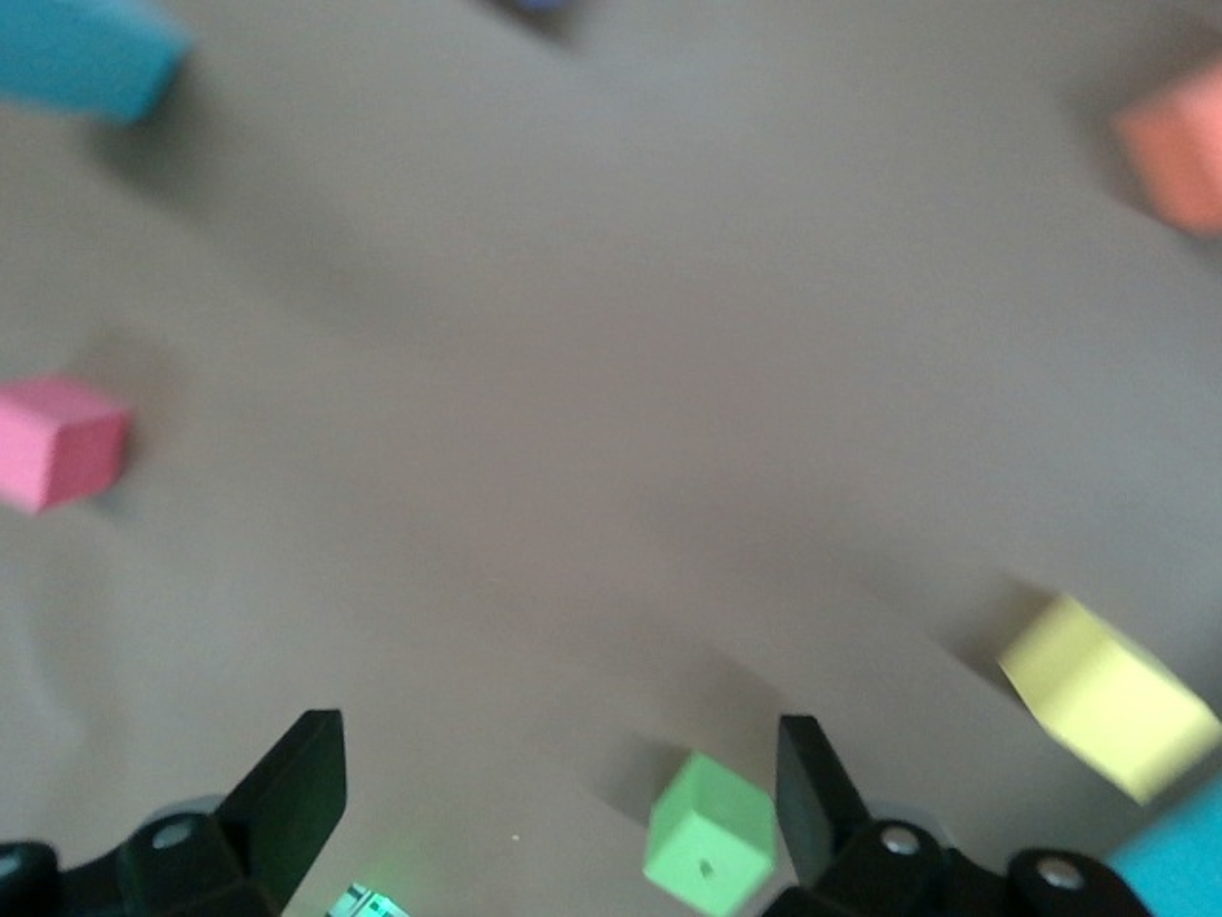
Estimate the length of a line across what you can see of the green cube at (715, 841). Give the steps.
Actual size ≈ 8.4 cm
Edge pixels: (656, 804), (769, 876)
Size in the image = √((769 - 656)² + (876 - 804)²) = 134 px
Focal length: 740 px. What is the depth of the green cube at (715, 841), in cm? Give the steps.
Depth = focal length × actual size / size in the image = 740 × 8.4 / 134 = 46.4 cm
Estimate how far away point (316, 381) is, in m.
0.475
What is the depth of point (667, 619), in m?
0.480
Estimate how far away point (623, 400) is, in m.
0.447
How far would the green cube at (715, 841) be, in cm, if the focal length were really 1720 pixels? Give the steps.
Depth = focal length × actual size / size in the image = 1720 × 8.4 / 134 = 107.8 cm
